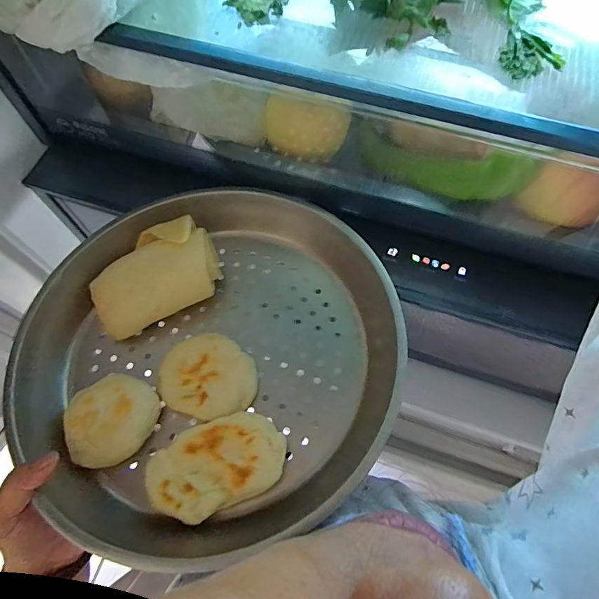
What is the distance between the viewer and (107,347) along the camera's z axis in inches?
15.09

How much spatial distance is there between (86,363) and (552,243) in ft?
1.506

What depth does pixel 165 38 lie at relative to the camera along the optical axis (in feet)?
1.069

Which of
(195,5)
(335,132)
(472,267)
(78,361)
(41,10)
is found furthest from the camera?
(335,132)

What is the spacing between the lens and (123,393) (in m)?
0.334

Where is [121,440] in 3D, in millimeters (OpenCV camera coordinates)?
(-145, 116, 328)

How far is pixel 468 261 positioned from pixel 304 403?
23.2cm

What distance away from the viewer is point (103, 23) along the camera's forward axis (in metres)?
0.301

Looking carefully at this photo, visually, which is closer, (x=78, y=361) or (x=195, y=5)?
(x=195, y=5)

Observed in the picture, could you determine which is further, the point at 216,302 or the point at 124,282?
the point at 216,302

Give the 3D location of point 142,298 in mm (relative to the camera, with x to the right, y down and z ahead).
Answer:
(-142, -1, 360)

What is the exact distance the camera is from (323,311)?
1.288ft

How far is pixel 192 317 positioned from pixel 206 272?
0.052 meters

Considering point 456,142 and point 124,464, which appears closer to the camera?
point 124,464

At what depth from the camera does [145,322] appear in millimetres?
372

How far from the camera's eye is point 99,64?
1.079 feet

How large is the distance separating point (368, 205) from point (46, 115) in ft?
1.186

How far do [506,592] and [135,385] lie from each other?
285 mm

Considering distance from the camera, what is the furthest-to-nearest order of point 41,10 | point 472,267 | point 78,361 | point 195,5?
point 472,267 > point 78,361 > point 195,5 > point 41,10

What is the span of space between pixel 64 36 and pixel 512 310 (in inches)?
17.90

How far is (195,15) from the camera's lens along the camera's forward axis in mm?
329

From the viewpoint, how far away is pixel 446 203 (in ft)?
1.388

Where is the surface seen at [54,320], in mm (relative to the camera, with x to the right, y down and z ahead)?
(-227, 19, 370)
